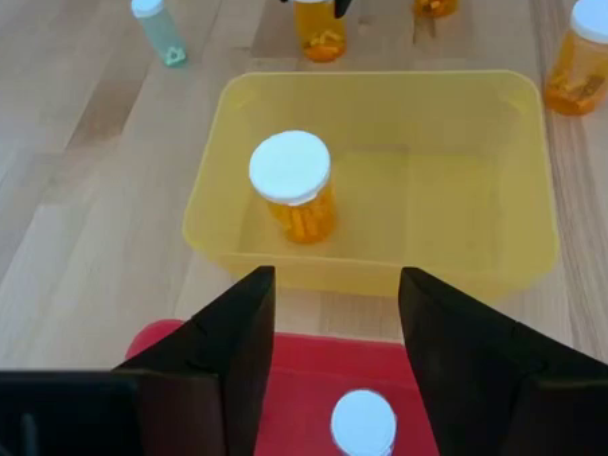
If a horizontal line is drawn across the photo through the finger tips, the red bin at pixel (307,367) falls below it.
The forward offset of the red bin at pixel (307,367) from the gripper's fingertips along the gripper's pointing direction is 11cm.
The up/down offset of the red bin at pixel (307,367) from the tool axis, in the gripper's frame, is 11cm down.
